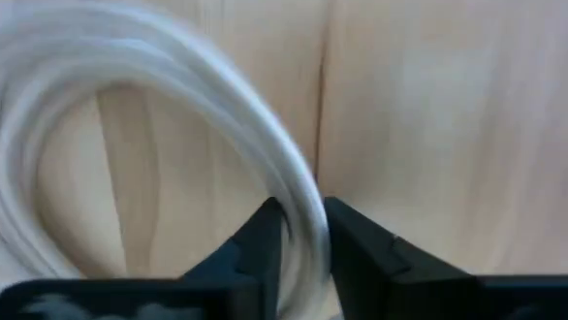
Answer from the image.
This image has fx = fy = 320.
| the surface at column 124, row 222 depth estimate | 13 centimetres. |
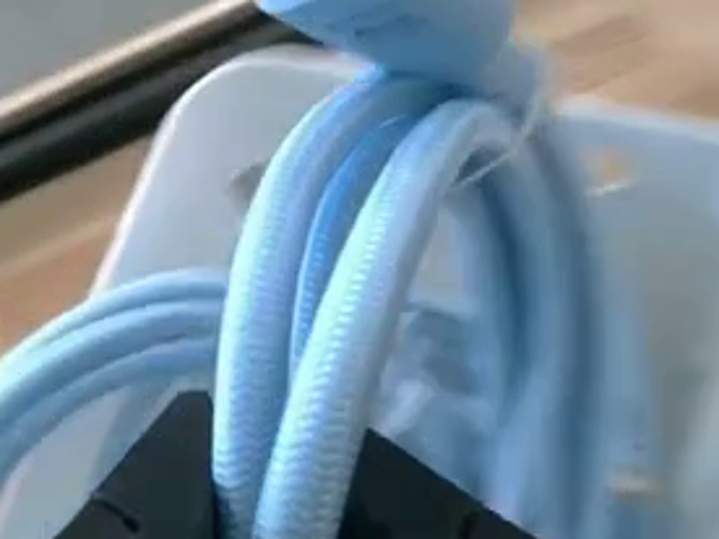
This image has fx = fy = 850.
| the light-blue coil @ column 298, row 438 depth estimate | 8 centimetres. |
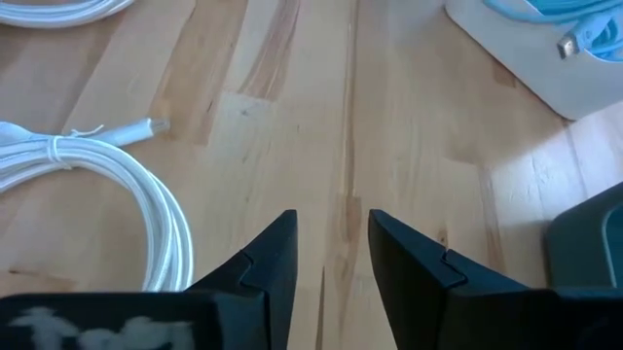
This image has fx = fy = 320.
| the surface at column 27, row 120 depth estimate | 19 centimetres. |
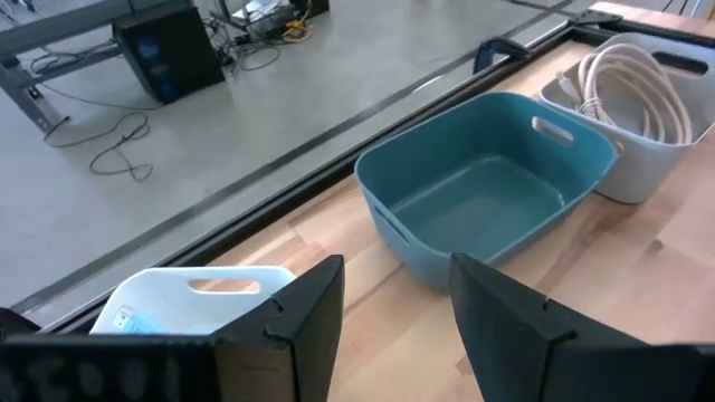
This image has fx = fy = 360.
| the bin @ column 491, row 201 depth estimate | 38 centimetres. |
